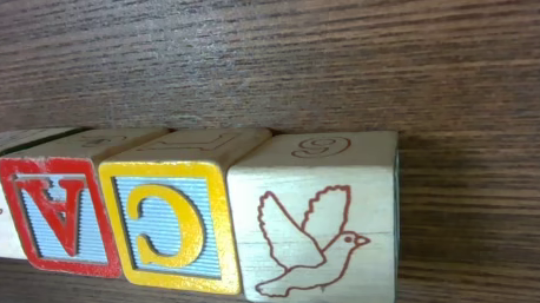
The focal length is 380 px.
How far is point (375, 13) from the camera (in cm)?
8.1
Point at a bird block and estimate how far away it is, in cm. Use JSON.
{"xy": [313, 185], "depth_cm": 6.6}
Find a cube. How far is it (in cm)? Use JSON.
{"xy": [48, 173], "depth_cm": 8.3}
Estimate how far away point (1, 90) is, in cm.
11.9
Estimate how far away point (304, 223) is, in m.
0.068
